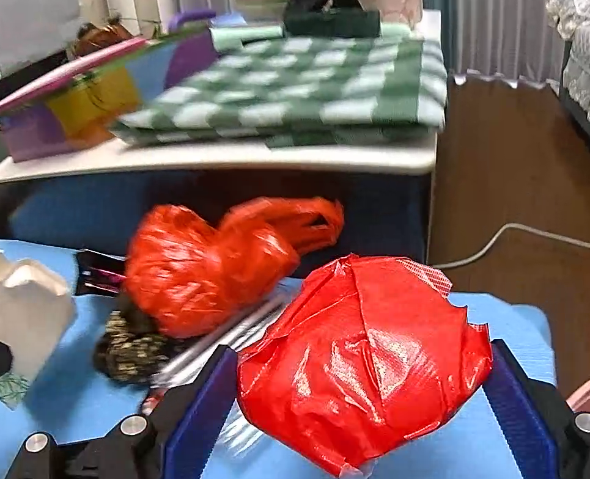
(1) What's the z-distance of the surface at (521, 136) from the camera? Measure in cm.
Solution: approximately 109.9 cm
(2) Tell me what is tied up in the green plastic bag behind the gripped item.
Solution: The bag is red, not green; its contents aren't visible.
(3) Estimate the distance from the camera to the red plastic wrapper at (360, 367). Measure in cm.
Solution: approximately 9.6 cm
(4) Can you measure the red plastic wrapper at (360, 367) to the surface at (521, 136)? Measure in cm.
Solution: approximately 131.9 cm
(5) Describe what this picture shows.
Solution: A gripper holds a shiny wrapped item over a blue surface, with a knotted plastic bag and other items behind it and a folded cloth on a white-topped surface further back.
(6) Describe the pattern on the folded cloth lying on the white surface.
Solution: It has a green and white checked pattern.
